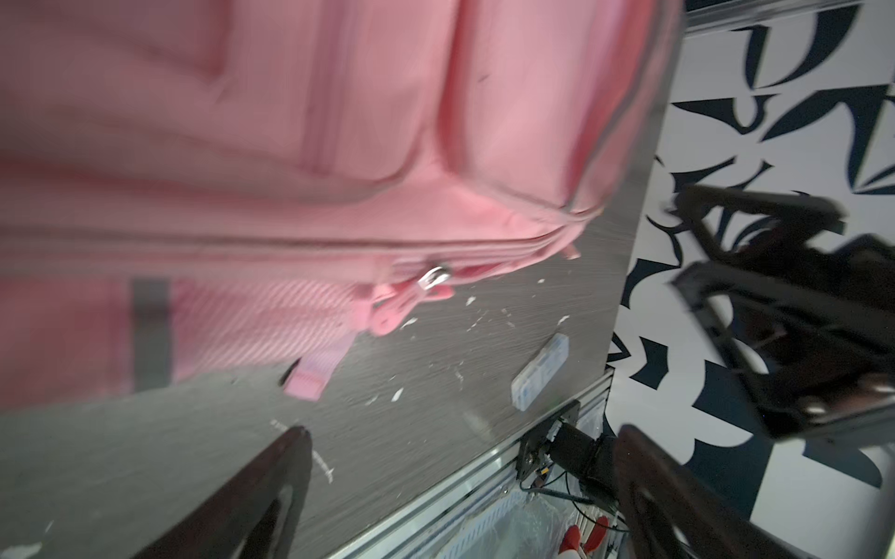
Getting the bag at (306, 161) to the grey reflective strip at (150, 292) means moving it which way on screen, right or left?
left
Which way in the image, up or down, should the robot move the grey reflective strip to put it at the bag at (306, 161)?
up
Looking at this image, if the gripper moves 0.7 inches forward, will the fingertips stop short of the bag at (306, 161)?
yes
Does 2 inches of forward motion overshoot the grey reflective strip, in terms of where the gripper's fingertips end up?
yes
